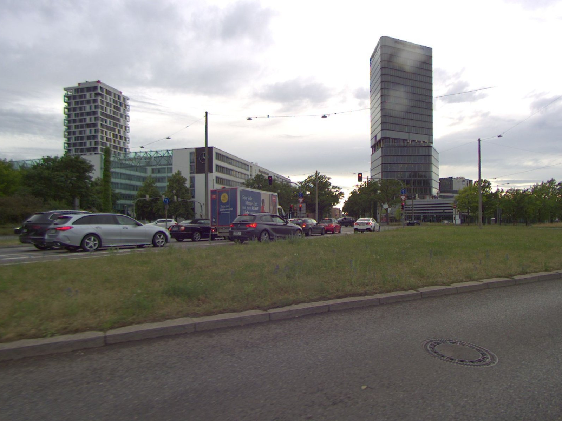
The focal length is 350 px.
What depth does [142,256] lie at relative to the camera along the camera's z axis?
7.94m

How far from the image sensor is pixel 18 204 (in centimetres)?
4296

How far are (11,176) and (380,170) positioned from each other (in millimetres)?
61829

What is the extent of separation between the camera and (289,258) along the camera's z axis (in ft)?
26.7

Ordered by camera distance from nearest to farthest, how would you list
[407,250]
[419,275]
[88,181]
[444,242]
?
[419,275]
[407,250]
[444,242]
[88,181]

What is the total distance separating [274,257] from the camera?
8281 mm

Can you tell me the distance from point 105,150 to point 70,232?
43576 millimetres

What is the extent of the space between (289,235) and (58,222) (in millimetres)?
8310

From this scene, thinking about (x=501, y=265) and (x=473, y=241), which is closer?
(x=501, y=265)

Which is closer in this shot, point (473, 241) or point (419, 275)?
point (419, 275)

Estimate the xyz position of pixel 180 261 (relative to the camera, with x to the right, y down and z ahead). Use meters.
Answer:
(-2.15, 1.05, 7.44)

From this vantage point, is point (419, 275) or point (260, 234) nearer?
point (419, 275)

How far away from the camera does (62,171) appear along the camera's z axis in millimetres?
56172

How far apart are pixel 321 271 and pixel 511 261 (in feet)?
18.1

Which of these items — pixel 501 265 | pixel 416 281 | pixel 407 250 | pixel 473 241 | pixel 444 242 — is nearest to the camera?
pixel 416 281

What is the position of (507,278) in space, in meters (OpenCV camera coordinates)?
(4.92, 1.42, 7.44)

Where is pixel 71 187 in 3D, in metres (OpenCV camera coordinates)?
(-37.97, -4.02, 63.31)

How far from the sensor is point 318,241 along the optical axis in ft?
40.0

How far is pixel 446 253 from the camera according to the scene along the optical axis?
9947 mm

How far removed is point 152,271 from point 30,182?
204 feet

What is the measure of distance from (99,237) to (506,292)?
13.1m

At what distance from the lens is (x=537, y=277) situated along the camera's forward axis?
7811 millimetres

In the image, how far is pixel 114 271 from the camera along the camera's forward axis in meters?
6.41
